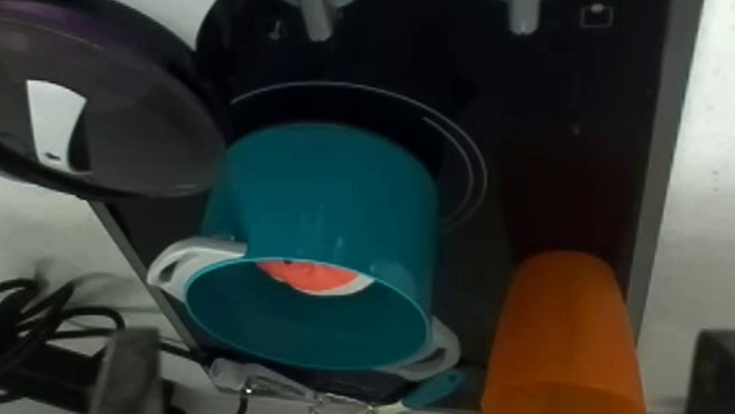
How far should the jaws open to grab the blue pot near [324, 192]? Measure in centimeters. ~11.0 cm
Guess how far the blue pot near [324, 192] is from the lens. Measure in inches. ~16.5 in
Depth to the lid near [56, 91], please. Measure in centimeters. ~30.5 cm
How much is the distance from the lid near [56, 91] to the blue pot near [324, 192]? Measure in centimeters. ~14.9 cm
